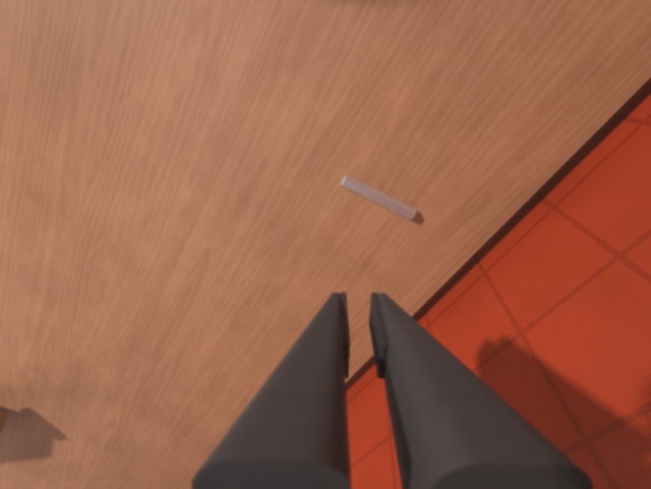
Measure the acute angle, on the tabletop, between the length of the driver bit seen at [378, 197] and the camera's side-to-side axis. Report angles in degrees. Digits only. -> 26
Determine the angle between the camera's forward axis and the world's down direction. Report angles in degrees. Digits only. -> 29
